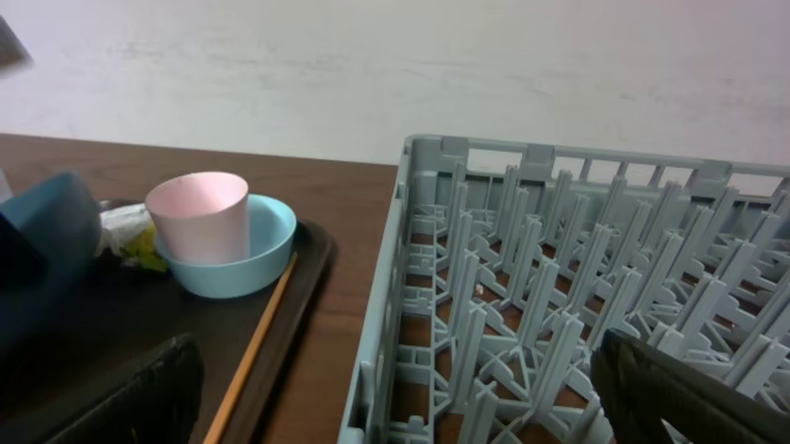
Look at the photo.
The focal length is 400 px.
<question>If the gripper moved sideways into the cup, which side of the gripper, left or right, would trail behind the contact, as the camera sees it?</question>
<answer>Right</answer>
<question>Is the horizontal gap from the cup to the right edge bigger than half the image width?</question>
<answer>Yes</answer>
